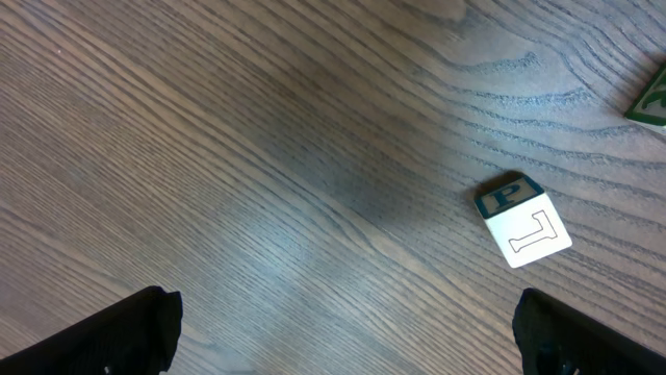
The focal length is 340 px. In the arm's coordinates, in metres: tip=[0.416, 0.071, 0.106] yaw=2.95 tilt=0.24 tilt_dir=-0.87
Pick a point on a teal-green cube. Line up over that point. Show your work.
Teal-green cube: at (646, 113)
Where the gripper would land: (367, 189)
Error right in the image ~ 0.122 m
Error up in the image ~ 0.050 m
Image right, in the arm's axes = (cos(yaw), sin(yaw)) = (cos(2.95), sin(2.95)) = (-0.982, 0.190)
Image up, in the arm's axes = (-sin(yaw), cos(yaw)) = (-0.190, -0.982)
Move = error right * image right + error up * image up = 0.122 * (-0.982, 0.190) + 0.050 * (-0.190, -0.982) = (-0.129, -0.026) m
New position = tip + move = (0.416, 0.071) + (-0.129, -0.026) = (0.287, 0.045) m
Distance to move = sqrt((-0.129)**2 + (-0.026)**2) = 0.132 m
Lined up before moving (within 0.02 m)? 0.132 >= 0.02, so no
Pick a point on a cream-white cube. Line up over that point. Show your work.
Cream-white cube: at (523, 222)
Where the gripper would land: (367, 189)
Error right in the image ~ 0.076 m
Error up in the image ~ 0.000 m
Image right, in the arm's axes = (cos(yaw), sin(yaw)) = (cos(2.95), sin(2.95)) = (-0.982, 0.190)
Image up, in the arm's axes = (-sin(yaw), cos(yaw)) = (-0.190, -0.982)
Move = error right * image right + error up * image up = 0.076 * (-0.982, 0.190) + 0.000 * (-0.190, -0.982) = (-0.075, 0.014) m
New position = tip + move = (0.416, 0.071) + (-0.075, 0.014) = (0.341, 0.085) m
Distance to move = sqrt((-0.075)**2 + 0.014**2) = 0.076 m
Lined up before moving (within 0.02 m)? 0.076 >= 0.02, so no
